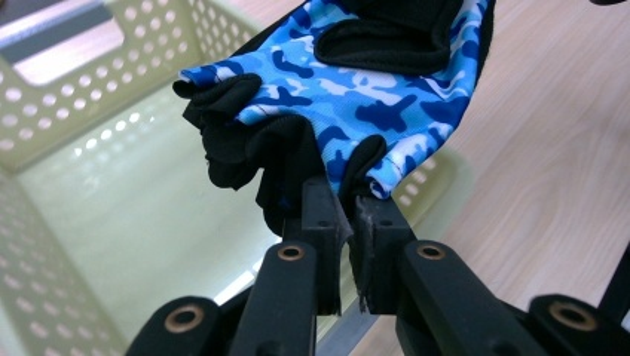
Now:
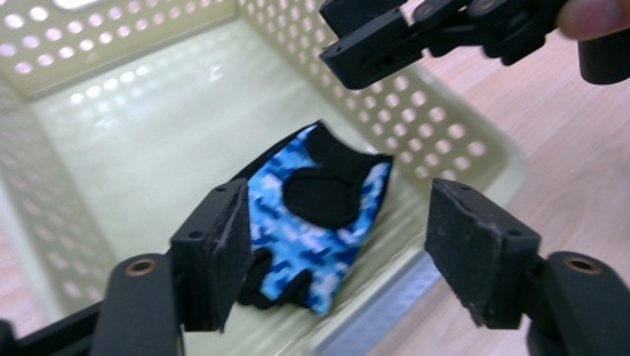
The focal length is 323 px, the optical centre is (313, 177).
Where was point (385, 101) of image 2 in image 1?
hidden
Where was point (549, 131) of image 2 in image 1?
[514, 126]
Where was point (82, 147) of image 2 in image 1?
[67, 210]
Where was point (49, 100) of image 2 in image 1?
[34, 169]
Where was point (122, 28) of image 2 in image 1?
[94, 92]
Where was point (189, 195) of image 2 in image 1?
[171, 241]
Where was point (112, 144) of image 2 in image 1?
[95, 203]
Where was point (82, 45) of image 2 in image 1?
[58, 114]
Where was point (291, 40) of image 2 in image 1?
hidden
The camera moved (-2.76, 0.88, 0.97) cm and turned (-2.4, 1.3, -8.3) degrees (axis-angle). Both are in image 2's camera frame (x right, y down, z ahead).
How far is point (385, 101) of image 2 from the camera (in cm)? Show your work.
Same point in image 1: hidden, so can't triangulate
Depth by eye ≈ 22.1 cm
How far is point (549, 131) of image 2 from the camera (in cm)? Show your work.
Same point in image 1: (514, 126)
Lens distortion: small
Without the rotation = (514, 126) rotated by (2.4, -1.3, 8.3) degrees = (511, 142)
Disparity in x = 511 - 549 = -38 px
Pixels from centre = 511 - 313 = 198 px
Depth = (focal length × move right - pixels from centre × move ahead) / disparity = (323 × (-2.76) - 198 × 0.97) / (-38) = (-891.48 - 192.06) / (-38) = -1083.54 / (-38) = 28.5 cm
